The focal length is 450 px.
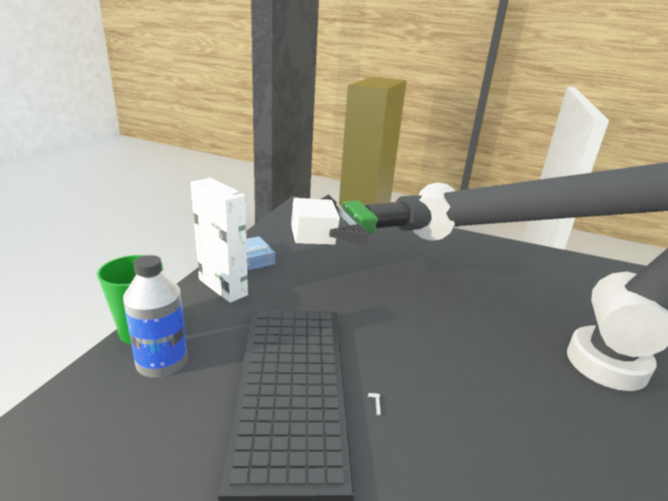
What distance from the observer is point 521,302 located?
2.564 ft

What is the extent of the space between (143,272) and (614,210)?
0.603 meters

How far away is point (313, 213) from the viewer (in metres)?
0.678

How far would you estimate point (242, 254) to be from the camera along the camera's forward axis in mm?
703

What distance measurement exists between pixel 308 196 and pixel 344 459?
7.528 feet

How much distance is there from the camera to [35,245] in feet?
7.638

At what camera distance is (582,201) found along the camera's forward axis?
0.610 m

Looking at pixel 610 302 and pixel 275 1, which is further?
pixel 275 1

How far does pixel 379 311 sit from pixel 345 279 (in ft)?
0.354

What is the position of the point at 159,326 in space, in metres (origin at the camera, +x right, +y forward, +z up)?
(-0.209, 0.536, -0.091)

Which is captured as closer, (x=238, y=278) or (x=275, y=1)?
(x=238, y=278)

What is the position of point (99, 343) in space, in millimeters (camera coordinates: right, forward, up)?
(-324, 618, -129)

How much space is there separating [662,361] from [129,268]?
2.597 feet

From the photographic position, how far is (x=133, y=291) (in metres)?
0.525

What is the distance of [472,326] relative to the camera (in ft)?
2.327

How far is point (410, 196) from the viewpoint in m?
0.775

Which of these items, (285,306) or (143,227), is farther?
(143,227)
